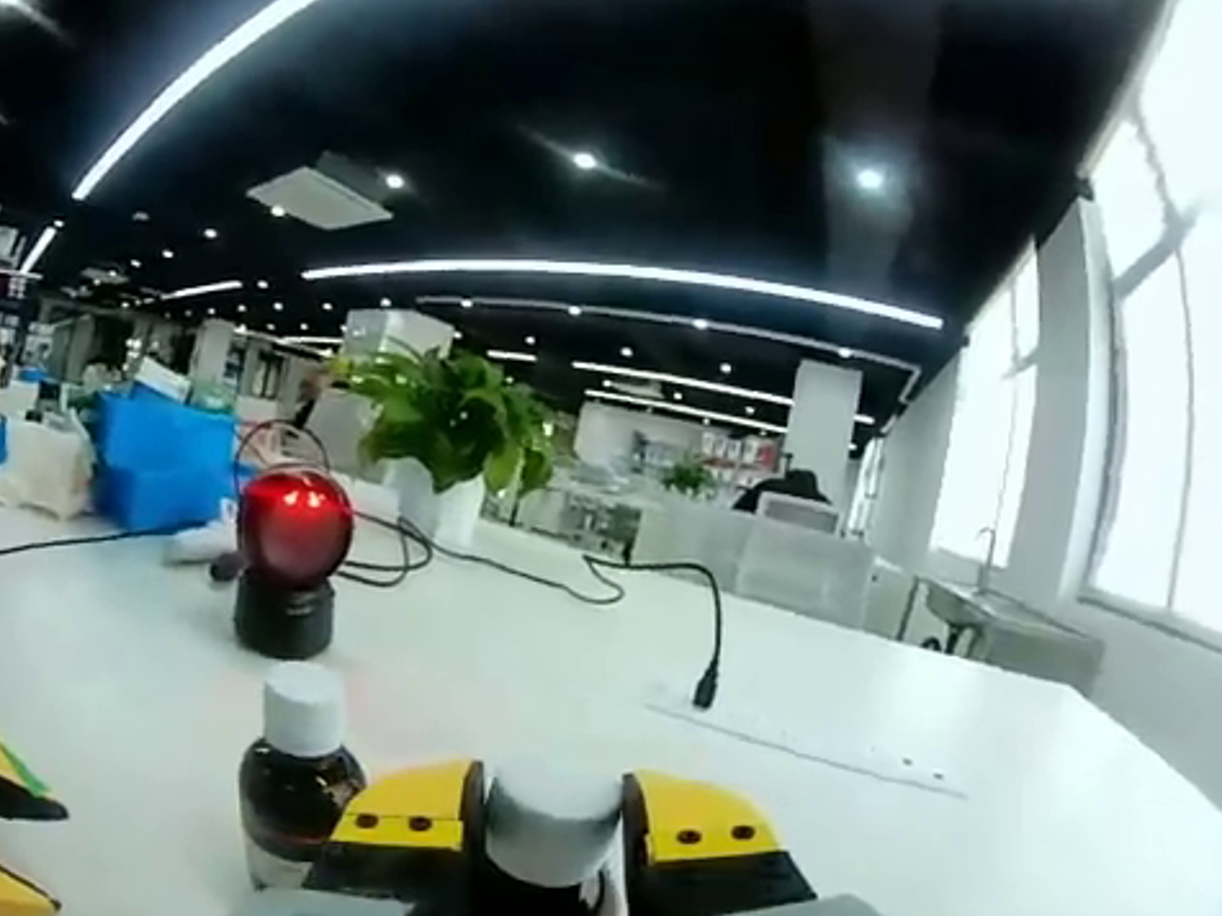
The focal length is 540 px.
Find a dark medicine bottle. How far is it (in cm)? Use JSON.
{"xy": [299, 775], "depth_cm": 14.2}
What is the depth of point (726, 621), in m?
0.775
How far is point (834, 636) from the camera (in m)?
0.794
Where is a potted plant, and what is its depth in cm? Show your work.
Pixel: (464, 428)
Opposite edges: (394, 459), (505, 375)
Size in the image = sqrt((505 - 394)**2 + (459 - 375)**2) = 139 px
Real size ~ 21.1 cm
Depth = focal length * real size / size in the image = 540 * 21.1 / 139 = 82.0 cm
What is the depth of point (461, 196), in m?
3.453
